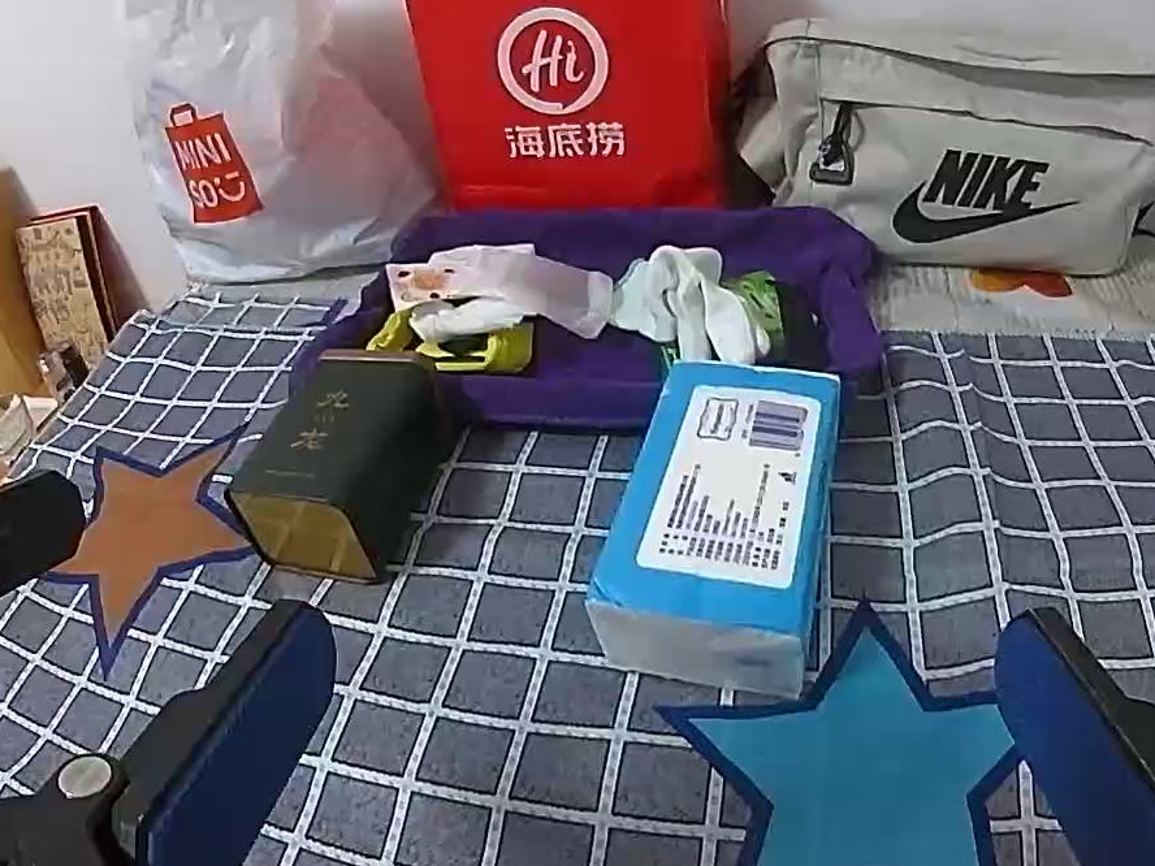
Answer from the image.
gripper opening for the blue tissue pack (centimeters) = 9.0
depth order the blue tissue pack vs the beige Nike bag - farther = beige Nike bag
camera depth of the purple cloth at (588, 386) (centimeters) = 44.7
